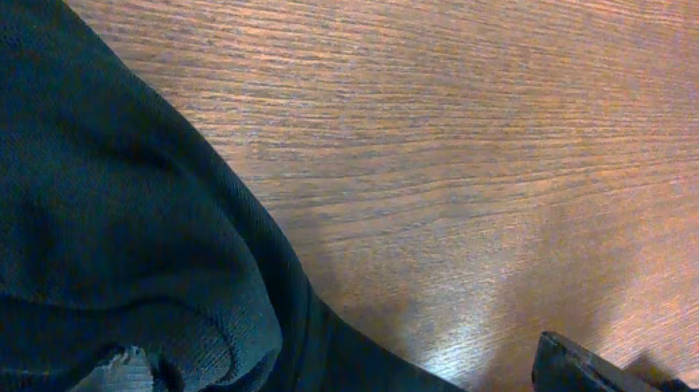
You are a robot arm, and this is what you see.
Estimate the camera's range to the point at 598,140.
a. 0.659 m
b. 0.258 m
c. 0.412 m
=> b
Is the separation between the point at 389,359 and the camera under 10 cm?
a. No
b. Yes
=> a
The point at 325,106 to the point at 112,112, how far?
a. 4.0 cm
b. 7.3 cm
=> b
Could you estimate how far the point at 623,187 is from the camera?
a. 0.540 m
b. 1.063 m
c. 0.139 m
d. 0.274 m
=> d
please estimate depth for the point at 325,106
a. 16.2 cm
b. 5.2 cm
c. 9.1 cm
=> a
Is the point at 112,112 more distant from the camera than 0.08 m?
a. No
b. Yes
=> b
